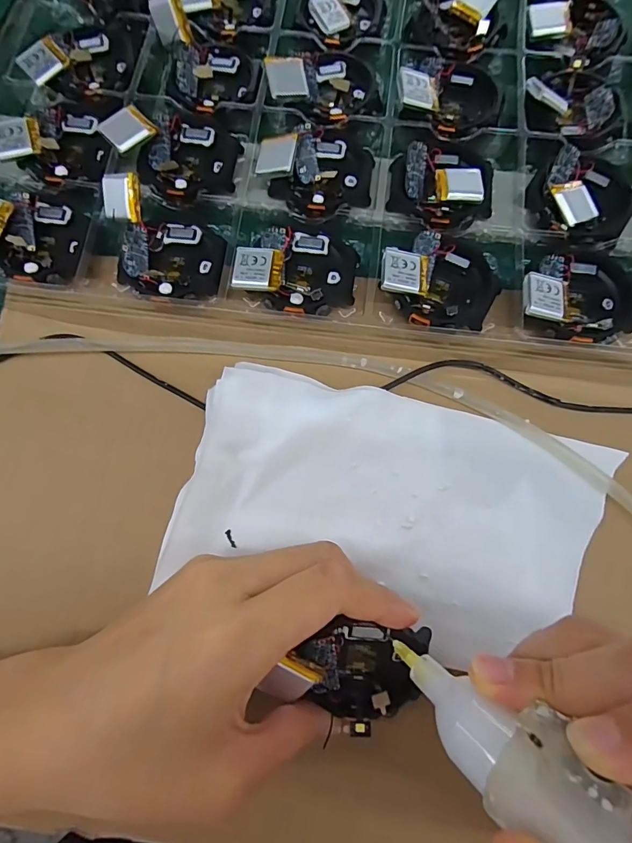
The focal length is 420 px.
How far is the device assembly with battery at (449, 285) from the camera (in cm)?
20.8
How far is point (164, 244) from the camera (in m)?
0.196
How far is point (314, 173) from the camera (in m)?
0.215
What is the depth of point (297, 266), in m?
0.202
